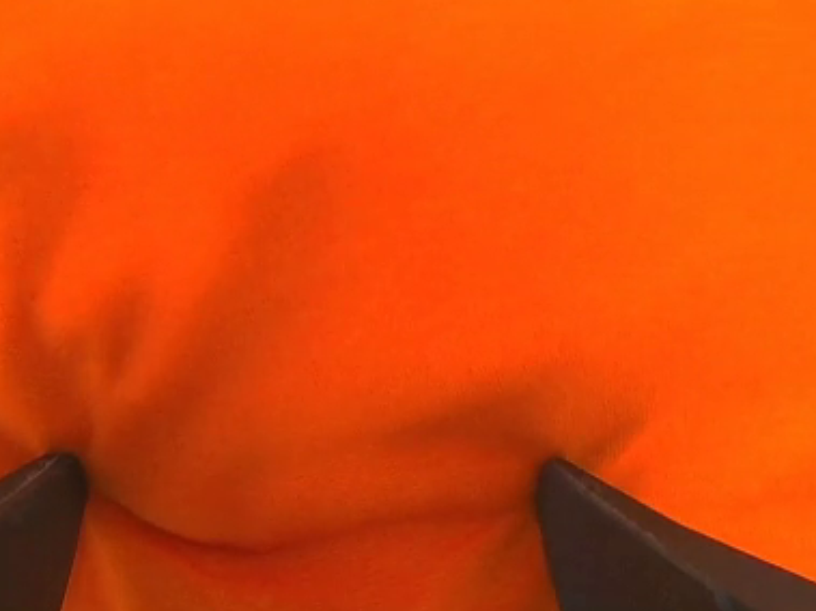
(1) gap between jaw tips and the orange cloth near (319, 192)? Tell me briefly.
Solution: About 52mm from the orange cloth.
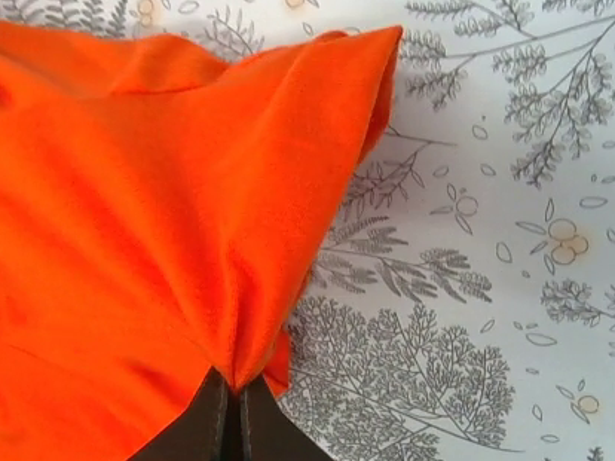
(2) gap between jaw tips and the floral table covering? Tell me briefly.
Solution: About 146mm from the floral table covering.
